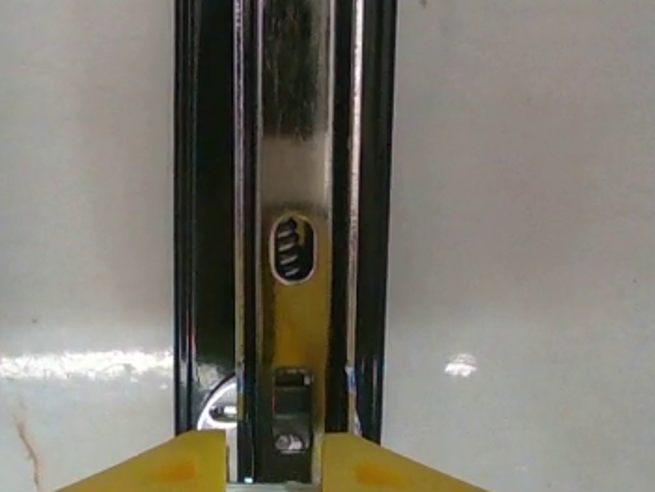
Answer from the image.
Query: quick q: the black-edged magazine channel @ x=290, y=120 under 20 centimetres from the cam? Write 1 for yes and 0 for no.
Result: 1
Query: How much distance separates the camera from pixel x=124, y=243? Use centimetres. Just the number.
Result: 12.4
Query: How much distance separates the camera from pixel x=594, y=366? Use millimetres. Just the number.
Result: 137
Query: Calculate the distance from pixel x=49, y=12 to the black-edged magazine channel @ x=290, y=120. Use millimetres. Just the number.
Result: 49
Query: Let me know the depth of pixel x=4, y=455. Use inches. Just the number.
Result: 5.3
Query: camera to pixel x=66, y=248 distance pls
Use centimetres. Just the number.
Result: 12.3
